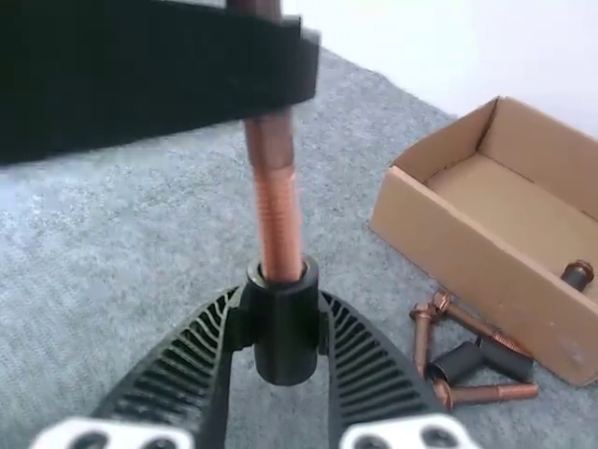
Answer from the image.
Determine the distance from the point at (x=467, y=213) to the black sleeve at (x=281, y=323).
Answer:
approximately 31.4cm
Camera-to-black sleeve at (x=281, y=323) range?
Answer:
approximately 11.9cm
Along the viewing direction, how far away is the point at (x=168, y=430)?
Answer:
approximately 7.4cm
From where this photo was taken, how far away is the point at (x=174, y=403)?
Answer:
approximately 8.3cm
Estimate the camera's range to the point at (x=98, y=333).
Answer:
approximately 27.5cm
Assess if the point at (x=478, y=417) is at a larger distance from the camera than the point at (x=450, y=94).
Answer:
no
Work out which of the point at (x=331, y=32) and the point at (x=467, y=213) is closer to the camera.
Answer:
the point at (x=467, y=213)
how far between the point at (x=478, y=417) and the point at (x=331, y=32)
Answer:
approximately 49.8cm
